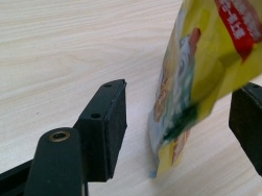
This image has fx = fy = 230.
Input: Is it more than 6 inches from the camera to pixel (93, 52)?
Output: yep
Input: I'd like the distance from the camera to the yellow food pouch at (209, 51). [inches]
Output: 3.1
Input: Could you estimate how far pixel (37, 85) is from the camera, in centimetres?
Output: 19.9
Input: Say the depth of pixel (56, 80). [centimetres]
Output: 20.4
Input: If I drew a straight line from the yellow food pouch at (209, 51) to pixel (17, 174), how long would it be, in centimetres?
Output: 7.4
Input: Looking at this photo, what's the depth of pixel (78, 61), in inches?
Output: 8.7
